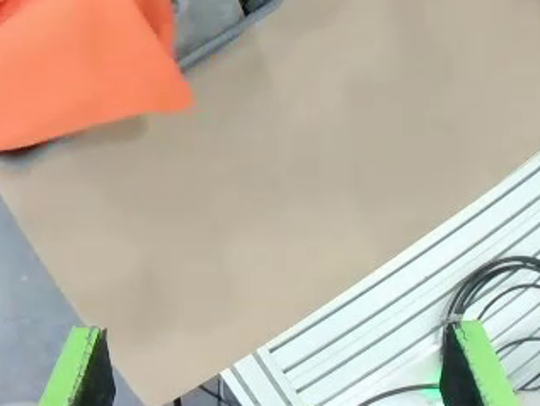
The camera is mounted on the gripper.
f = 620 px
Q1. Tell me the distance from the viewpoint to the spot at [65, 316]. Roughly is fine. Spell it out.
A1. One hundred thirty-six centimetres

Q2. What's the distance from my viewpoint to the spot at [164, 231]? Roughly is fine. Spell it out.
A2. Fifty-one centimetres

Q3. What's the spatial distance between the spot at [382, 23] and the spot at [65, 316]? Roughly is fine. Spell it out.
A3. One hundred ten centimetres

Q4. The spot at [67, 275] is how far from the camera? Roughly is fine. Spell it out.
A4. Fifty centimetres

